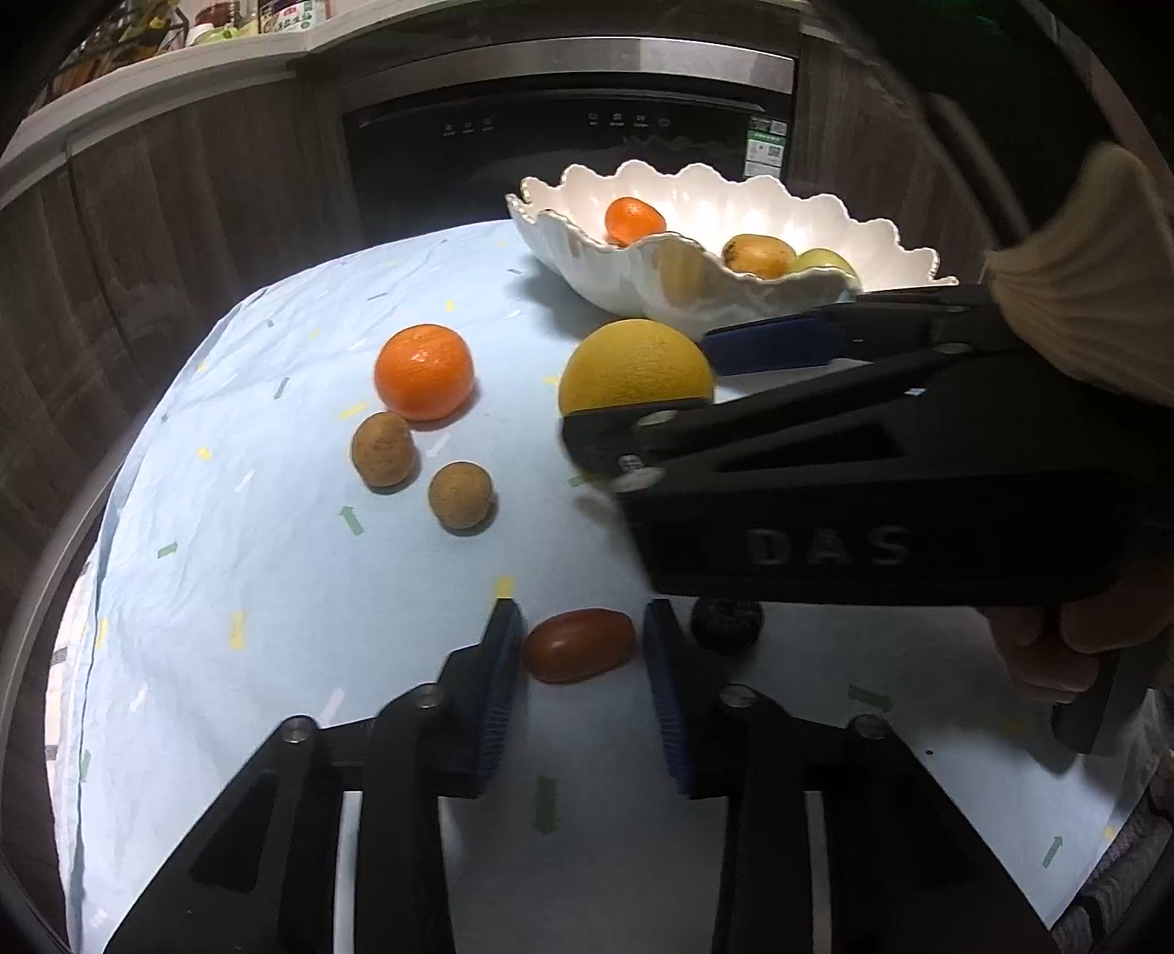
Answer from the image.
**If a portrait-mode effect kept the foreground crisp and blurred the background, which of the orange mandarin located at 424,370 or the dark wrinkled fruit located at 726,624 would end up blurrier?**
The orange mandarin

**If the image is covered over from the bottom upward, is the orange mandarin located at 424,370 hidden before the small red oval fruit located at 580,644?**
No

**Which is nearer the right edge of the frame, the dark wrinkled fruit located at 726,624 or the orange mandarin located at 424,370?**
The dark wrinkled fruit

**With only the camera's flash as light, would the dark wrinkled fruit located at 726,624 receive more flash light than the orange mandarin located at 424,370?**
Yes

